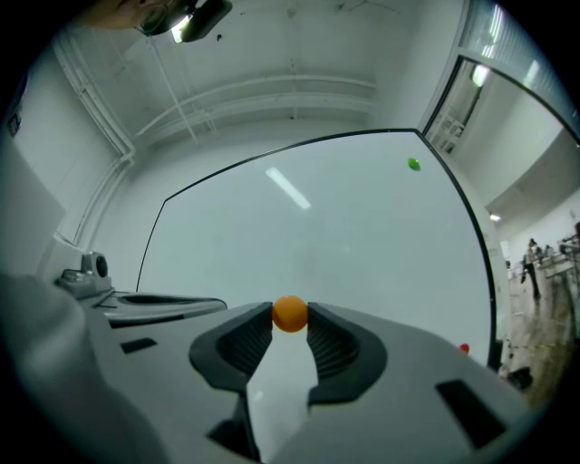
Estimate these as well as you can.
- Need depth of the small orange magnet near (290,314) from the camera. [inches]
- 4.2 inches
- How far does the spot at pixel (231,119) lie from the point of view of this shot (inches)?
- 63.8 inches
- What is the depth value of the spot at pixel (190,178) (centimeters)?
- 125.0 centimeters
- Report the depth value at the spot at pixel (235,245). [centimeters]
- 30.2 centimeters
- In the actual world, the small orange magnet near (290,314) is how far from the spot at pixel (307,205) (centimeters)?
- 22.0 centimeters
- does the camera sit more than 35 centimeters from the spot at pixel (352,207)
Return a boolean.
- false
